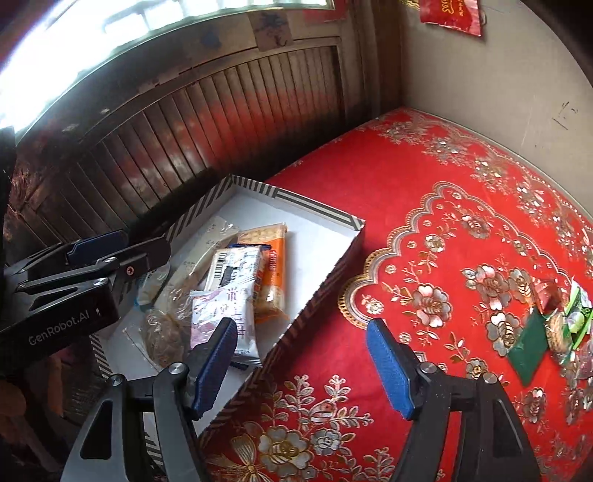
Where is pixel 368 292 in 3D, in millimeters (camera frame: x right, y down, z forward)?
(72, 32, 228)

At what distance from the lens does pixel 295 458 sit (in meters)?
0.148

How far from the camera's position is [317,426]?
0.163 meters

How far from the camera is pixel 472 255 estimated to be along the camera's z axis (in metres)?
0.224

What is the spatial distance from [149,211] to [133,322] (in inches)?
6.61

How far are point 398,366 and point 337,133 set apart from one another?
55.4cm

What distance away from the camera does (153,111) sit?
0.695 feet

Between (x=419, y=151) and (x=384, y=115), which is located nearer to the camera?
(x=419, y=151)

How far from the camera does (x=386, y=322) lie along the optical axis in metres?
0.207

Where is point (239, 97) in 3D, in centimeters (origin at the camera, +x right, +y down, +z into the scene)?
(-9.4, -26.6, 29.2)

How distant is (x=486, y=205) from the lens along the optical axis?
0.262m

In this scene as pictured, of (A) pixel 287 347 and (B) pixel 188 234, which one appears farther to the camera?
(B) pixel 188 234

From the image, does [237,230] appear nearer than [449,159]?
Yes

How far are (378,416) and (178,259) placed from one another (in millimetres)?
303

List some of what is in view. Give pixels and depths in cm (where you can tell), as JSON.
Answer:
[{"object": "orange cracker pack", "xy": [272, 276], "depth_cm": 23.0}, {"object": "red flowered cloth", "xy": [444, 222], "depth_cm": 25.8}, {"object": "dark slatted wooden panel", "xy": [185, 122], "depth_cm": 25.9}, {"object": "purple-and-white strawberry pack", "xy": [222, 318]}]

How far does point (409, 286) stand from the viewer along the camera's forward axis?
22.2cm

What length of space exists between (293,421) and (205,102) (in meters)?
0.414

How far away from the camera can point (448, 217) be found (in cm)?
26.2
